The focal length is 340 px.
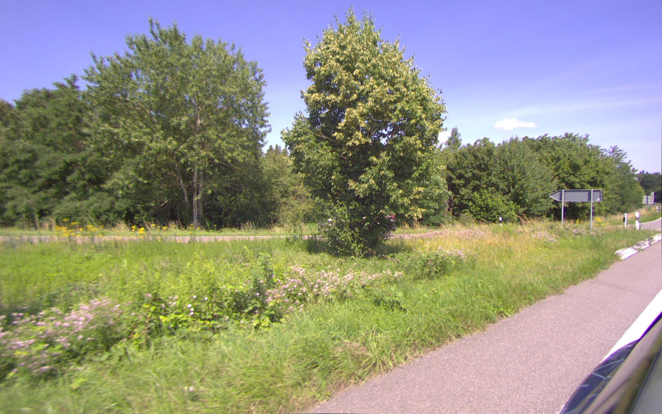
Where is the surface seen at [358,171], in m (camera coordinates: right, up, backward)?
(0.86, 0.83, -9.37)

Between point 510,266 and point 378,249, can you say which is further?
point 378,249

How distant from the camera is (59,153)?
27.5 meters

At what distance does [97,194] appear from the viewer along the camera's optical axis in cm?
2826

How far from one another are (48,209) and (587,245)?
34.4 metres

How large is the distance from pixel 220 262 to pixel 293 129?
405 centimetres

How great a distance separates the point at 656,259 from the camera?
31.8 ft

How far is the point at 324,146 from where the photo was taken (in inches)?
383

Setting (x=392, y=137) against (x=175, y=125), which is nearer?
(x=392, y=137)

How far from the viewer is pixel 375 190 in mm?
8651

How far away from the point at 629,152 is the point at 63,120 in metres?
91.0

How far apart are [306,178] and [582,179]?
38825 millimetres

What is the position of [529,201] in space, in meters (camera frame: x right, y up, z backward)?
(20.50, 0.13, -34.51)

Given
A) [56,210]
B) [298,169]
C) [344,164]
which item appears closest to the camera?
[298,169]

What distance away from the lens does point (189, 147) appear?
27.3 m

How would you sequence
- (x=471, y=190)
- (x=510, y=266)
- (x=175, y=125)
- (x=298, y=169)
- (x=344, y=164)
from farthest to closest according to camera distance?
(x=471, y=190)
(x=175, y=125)
(x=344, y=164)
(x=298, y=169)
(x=510, y=266)

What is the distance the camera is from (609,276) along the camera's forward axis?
7333 mm

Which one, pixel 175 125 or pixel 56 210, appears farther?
pixel 56 210

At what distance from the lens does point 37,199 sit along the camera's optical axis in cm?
2678

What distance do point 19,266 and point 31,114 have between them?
2424 cm

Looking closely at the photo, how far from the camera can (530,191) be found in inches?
1326

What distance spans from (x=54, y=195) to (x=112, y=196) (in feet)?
13.8

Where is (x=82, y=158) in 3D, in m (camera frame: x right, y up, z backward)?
(-19.36, 3.38, -27.18)
